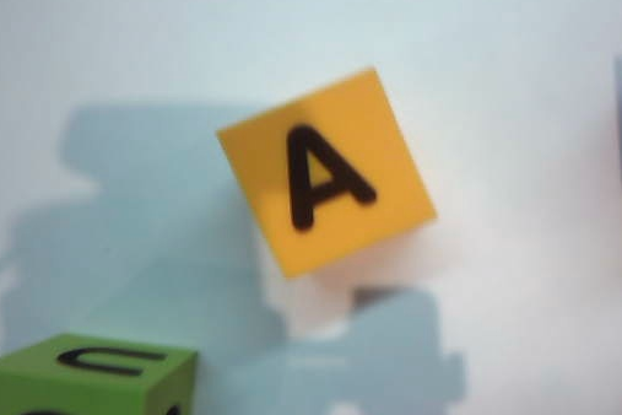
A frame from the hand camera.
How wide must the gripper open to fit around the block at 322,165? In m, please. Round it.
~0.05 m

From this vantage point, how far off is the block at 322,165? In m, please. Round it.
~0.16 m

